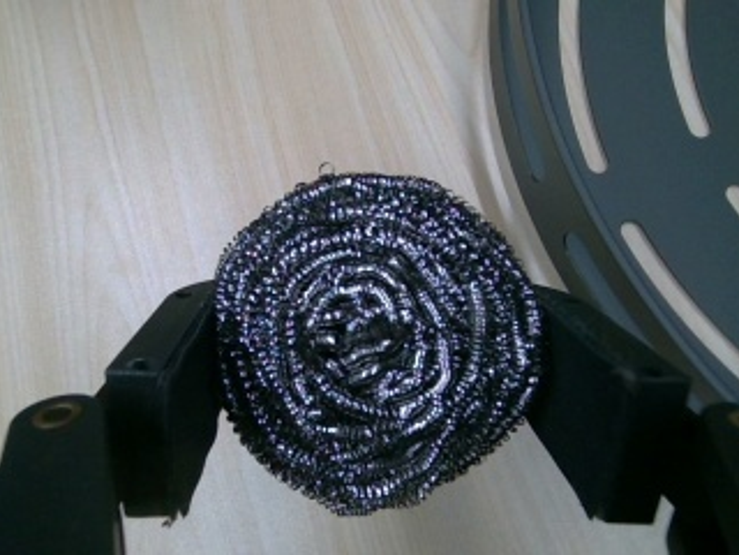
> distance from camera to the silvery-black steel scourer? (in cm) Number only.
7.2
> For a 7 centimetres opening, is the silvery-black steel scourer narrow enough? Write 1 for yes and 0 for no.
1
